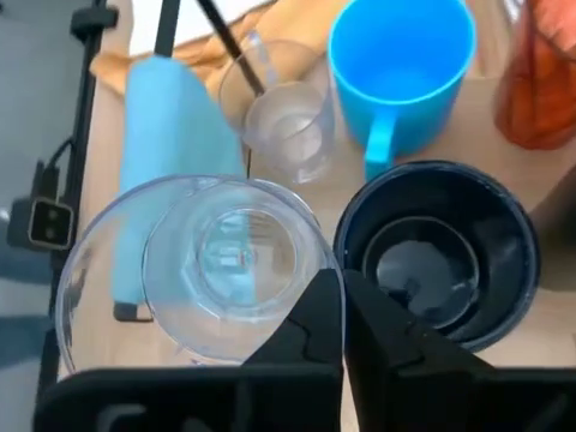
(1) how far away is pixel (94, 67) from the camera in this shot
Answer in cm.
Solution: Depth: 44.2 centimetres.
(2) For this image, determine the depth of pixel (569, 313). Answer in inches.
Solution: It's about 9.9 inches away.
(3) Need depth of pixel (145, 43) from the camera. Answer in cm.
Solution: 42.5 centimetres or so.
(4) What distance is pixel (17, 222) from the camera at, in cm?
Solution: Its depth is about 36.6 centimetres.
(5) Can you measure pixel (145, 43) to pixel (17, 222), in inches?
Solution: Straight line: 8.7 inches.
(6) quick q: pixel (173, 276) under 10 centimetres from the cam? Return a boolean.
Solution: False
